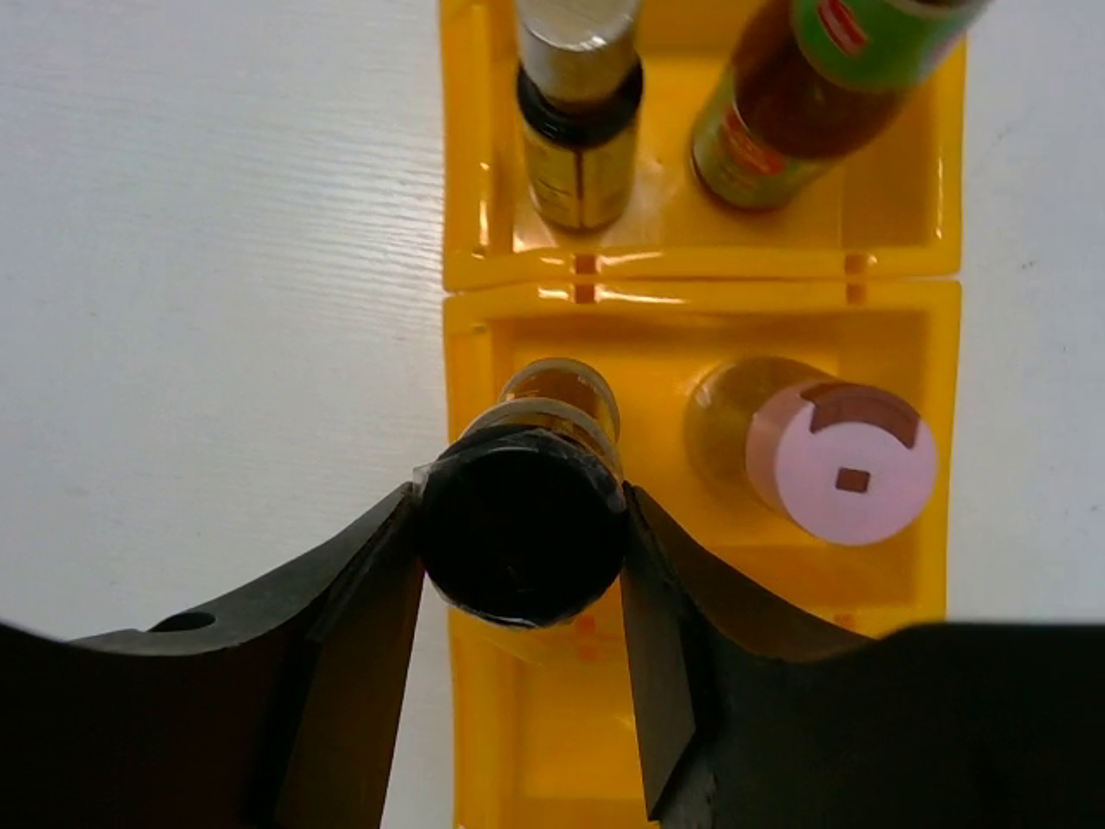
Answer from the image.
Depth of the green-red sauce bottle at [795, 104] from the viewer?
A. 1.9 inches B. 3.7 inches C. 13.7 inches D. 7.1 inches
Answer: D.
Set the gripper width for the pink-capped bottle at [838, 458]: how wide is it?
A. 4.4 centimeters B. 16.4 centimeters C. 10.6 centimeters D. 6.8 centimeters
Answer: A.
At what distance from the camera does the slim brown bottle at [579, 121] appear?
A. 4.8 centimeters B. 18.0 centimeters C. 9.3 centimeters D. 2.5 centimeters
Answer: B.
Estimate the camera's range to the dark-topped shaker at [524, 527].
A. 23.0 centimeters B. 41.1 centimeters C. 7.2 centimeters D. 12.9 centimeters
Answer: D.
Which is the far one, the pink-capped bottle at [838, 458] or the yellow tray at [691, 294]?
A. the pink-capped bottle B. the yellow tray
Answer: B.
